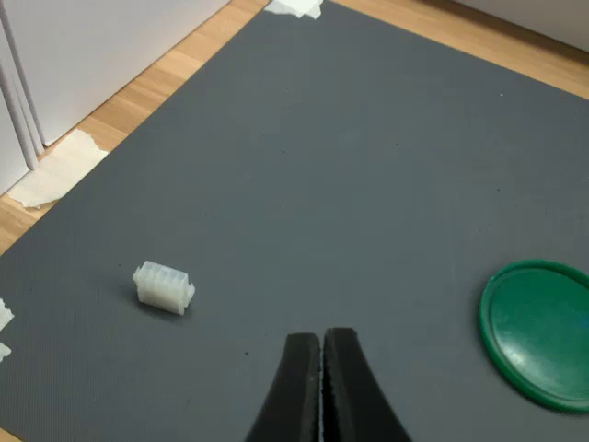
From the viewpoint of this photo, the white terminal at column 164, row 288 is 27 centimetres away.
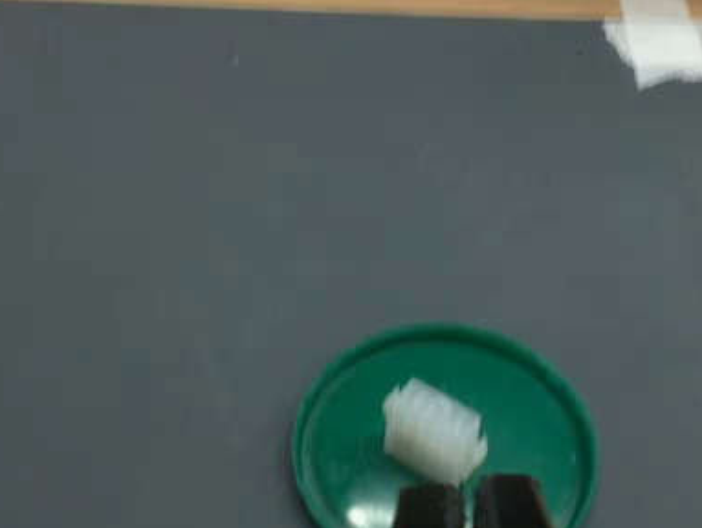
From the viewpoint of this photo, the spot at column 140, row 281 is 37 centimetres away.
